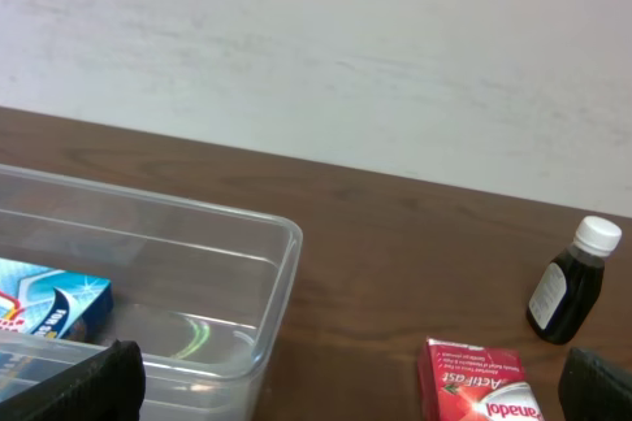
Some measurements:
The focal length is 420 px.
| range to the white cap from gripper tips | 303 millimetres. |
| the red ActiFast box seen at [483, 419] depth estimate | 247 millimetres. |
| L/R offset from the gripper to the red ActiFast box | 77 millimetres right. |
| wrist image vertical delta from the tool axis to the red ActiFast box | 136 millimetres down. |
